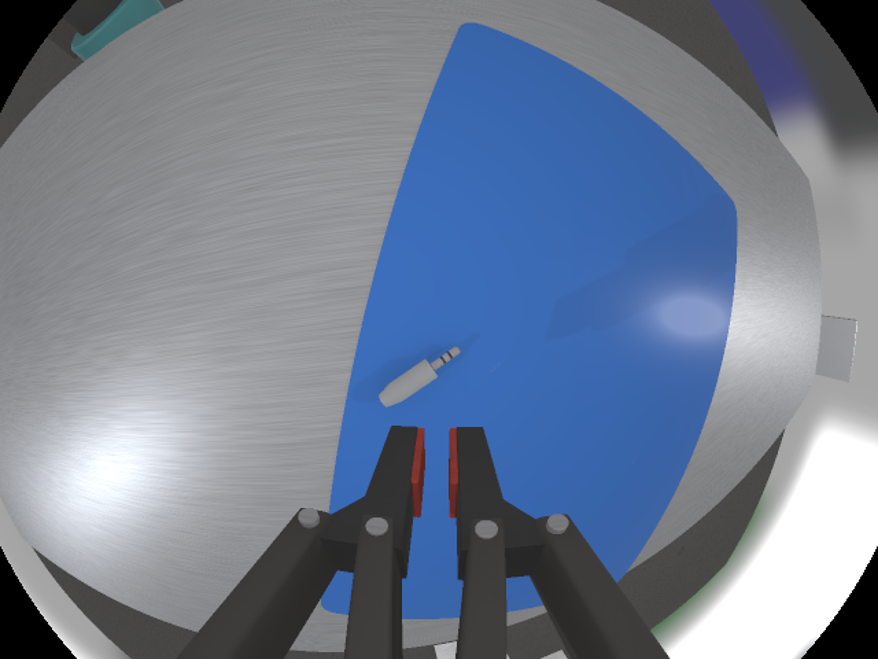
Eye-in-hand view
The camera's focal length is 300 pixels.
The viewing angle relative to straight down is 13°.
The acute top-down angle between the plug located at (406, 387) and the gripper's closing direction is 33°.
